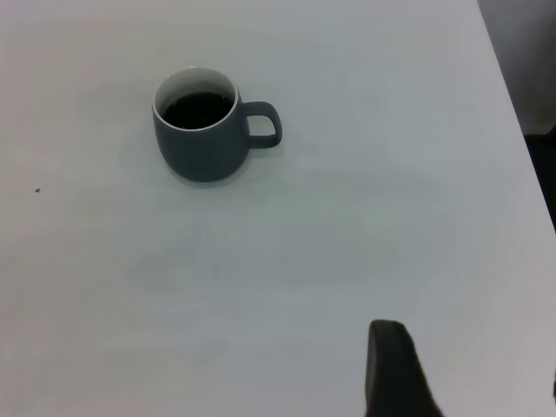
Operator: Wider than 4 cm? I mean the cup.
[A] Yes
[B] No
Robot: A
